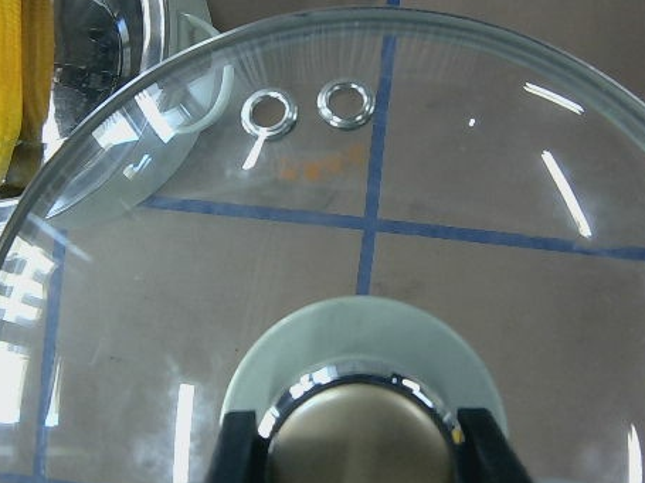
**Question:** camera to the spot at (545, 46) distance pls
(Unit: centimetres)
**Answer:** ~19.1 cm.

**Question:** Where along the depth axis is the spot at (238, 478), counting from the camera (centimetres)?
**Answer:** ~12.7 cm.

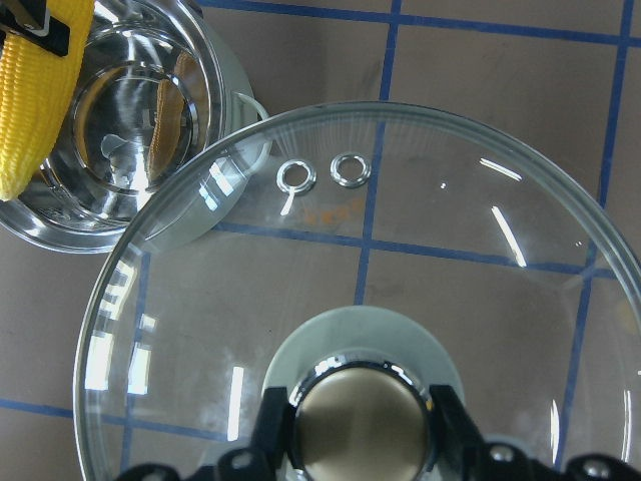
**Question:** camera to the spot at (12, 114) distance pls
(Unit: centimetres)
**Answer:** ~31.3 cm.

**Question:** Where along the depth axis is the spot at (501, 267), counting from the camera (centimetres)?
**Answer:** ~47.3 cm.

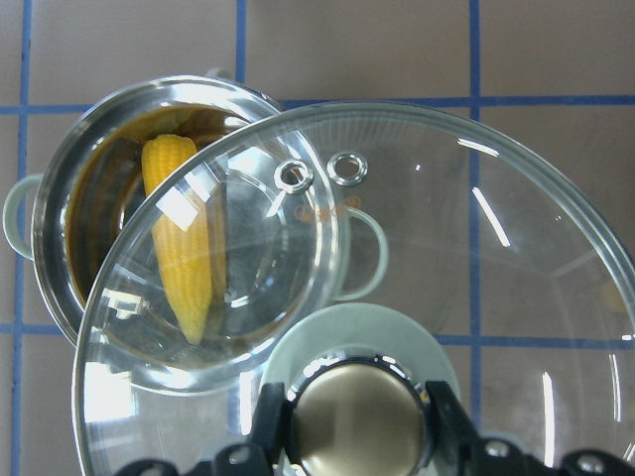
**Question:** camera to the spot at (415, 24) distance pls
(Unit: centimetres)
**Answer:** ~46.7 cm.

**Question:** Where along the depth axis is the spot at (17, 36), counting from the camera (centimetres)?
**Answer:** ~50.7 cm.

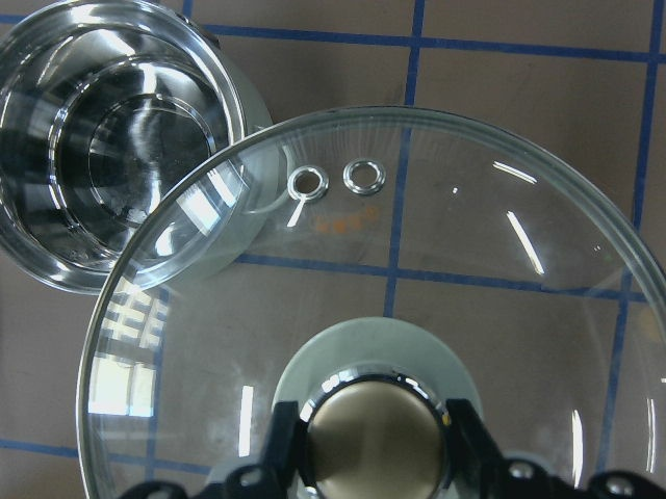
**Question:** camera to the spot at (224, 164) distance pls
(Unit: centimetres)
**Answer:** ~21.1 cm.

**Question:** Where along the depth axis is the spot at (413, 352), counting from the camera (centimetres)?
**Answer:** ~16.5 cm.

